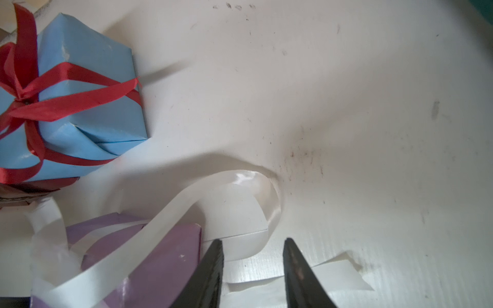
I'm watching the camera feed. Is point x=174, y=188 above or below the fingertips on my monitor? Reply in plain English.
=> In the camera image, point x=174, y=188 is above the fingertips.
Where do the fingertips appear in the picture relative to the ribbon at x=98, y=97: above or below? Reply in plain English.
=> In the picture, the fingertips are below the ribbon at x=98, y=97.
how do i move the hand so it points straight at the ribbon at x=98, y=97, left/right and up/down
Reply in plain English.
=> About 0.153 metres left and 0.055 metres up.
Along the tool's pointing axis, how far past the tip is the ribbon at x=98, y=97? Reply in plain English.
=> Around 0.111 metres to go.
